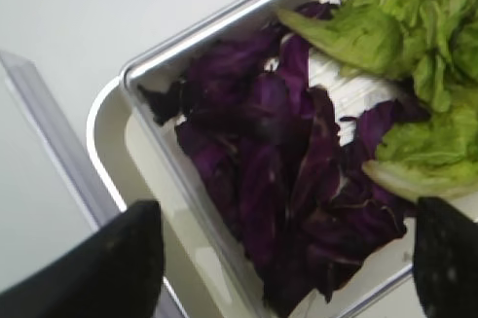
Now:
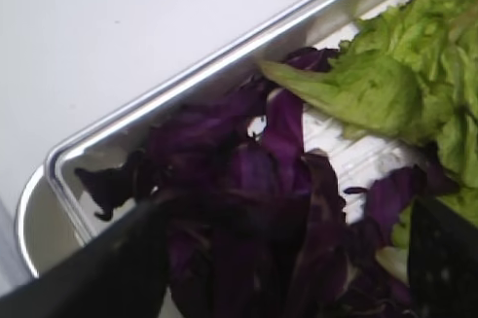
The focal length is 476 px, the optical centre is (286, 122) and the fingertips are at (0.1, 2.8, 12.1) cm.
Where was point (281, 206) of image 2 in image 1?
[291, 121]
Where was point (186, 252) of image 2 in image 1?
[218, 156]
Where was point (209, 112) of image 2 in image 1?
[238, 46]
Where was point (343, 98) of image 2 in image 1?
[341, 42]
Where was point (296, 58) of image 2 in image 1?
[305, 9]
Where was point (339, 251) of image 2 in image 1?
[334, 164]
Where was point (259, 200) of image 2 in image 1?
[274, 113]
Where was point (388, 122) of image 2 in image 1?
[376, 62]
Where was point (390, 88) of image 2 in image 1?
[379, 35]
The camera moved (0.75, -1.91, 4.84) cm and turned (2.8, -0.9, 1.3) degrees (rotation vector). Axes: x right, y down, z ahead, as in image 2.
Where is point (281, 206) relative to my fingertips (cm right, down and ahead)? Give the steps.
Same point in image 1: (291, 121)
Lens distortion: small
With the camera's turn undone = (291, 121) rotated by (-2.8, 0.9, -1.3) degrees = (299, 144)
Disparity in y = 144 - 206 = -62 px
Pixels from centre = 144 - 122 = 22 px
Depth = (focal length × move down - pixels from centre × move ahead) / disparity = (476 × (-1.91) - 22 × 4.84) / (-62) = (-909.16 - 106.48) / (-62) = -1015.64 / (-62) = 16.4 cm
Right of the camera = (x - centre x) × depth / focal length = (281 - 286) × 16.4 / 476 = -0.2 cm
Down from the camera = (y - centre y) × depth / focal length = (206 - 122) × 16.4 / 476 = 2.9 cm
From the fingertips = (right, down, depth) - fingertips = (-0.2, 2.9, 16.4) - (0.1, 2.8, 12.1) = (-0.3, 0.1, 4.3) cm
Between the fingers? no
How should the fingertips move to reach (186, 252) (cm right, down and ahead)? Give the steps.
Same point in image 1: (218, 156)
Lens distortion: small
With the camera's turn undone = (218, 156) rotated by (-2.8, 0.9, -1.3) degrees = (226, 181)
Disparity in y = 181 - 252 = -71 px
Pixels from centre = 181 - 122 = 59 px
Depth = (focal length × move down - pixels from centre × move ahead) / disparity = (476 × (-1.91) - 59 × 4.84) / (-71) = (-909.16 - 285.56) / (-71) = -1194.72 / (-71) = 16.8 cm
Right of the camera = (x - centre x) × depth / focal length = (186 - 286) × 16.8 / 476 = -3.5 cm
Down from the camera = (y - centre y) × depth / focal length = (252 - 122) × 16.8 / 476 = 4.6 cm
From the fingertips = (right, down, depth) - fingertips = (-3.5, 4.6, 16.8) - (0.1, 2.8, 12.1) = (-3.6, 1.8, 4.7) cm
Between the fingers? no
